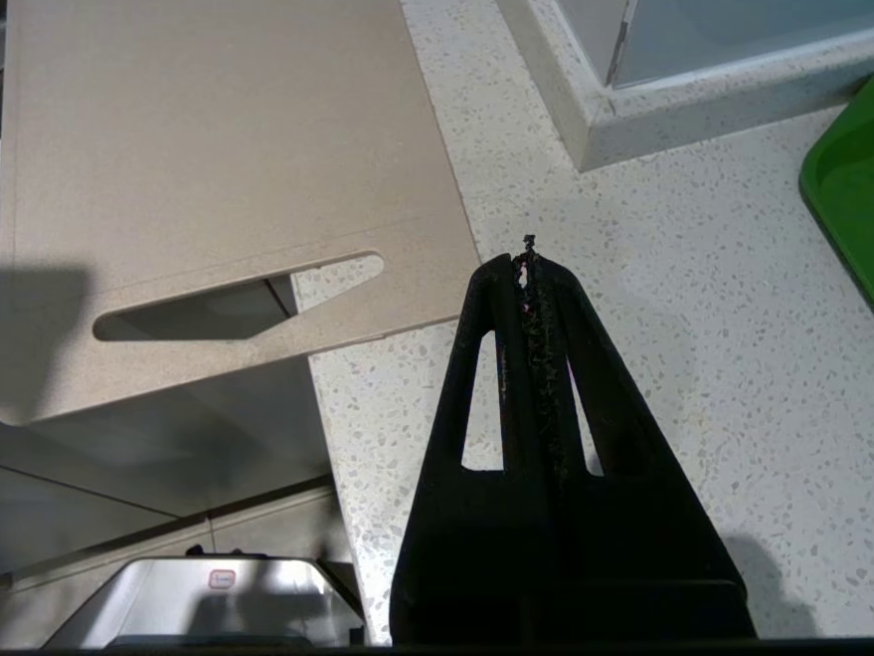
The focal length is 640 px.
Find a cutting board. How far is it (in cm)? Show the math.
Location: (219, 137)
Endpoints: (0, 182), (456, 182)
Size in the image = 456 - 0 = 456 px
Real size ≈ 25.1 cm
Distance from the camera = focal length * real size / size in the image = 640 * 25.1 / 456 = 35.2 cm
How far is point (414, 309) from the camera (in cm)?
31.8
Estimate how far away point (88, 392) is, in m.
0.301
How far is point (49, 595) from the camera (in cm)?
101.9
